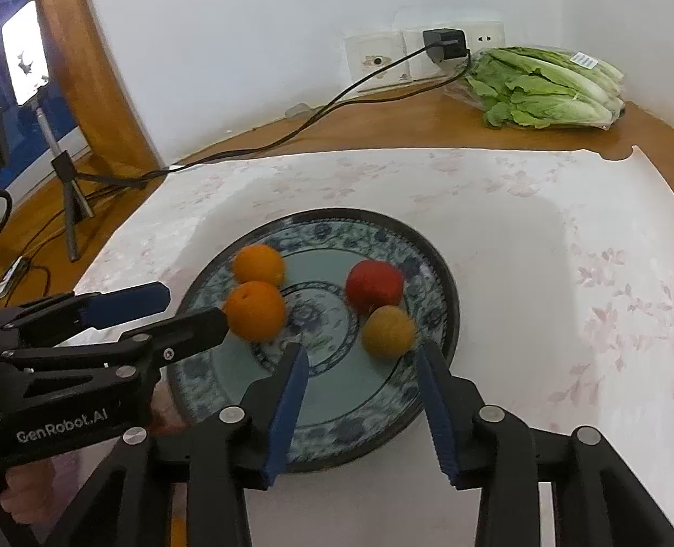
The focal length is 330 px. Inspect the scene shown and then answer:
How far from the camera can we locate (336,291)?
207mm

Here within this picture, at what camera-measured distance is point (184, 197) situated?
14.31 inches

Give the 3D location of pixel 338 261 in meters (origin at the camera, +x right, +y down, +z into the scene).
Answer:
(0.001, -0.008, 0.223)

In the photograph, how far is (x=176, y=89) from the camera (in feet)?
1.306

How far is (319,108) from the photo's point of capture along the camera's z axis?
0.463m

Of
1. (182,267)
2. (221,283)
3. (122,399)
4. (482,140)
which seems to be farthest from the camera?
(482,140)

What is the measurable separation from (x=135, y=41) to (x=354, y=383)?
51.2cm

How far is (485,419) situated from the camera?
0.074m

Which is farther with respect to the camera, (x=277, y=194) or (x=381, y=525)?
(x=277, y=194)

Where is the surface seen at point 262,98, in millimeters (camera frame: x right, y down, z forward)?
(-115, -259, 445)

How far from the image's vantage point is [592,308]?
0.500 feet

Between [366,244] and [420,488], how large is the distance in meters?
0.153

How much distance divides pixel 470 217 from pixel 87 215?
0.523 metres

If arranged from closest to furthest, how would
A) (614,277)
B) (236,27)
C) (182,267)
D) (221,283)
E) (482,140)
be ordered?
(614,277) → (221,283) → (182,267) → (482,140) → (236,27)

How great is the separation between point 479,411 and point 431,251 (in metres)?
0.124

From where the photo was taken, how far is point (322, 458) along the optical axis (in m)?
0.131

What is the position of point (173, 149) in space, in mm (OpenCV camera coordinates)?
(-264, -194, 461)

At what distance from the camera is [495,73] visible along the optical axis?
316mm

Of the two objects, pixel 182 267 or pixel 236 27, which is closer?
pixel 182 267

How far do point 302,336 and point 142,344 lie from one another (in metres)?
0.097

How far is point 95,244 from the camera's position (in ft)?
1.236

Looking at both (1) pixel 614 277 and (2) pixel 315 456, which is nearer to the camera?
(2) pixel 315 456

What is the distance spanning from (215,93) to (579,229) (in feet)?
1.590
